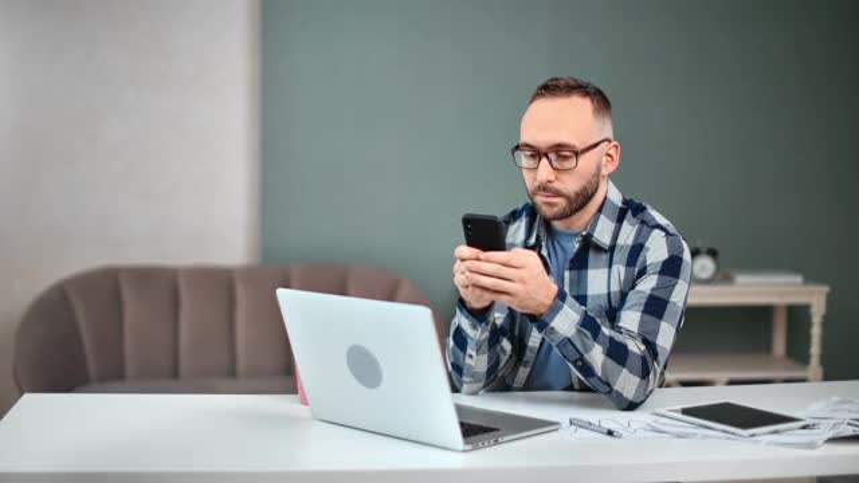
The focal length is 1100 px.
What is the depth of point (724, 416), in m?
2.082
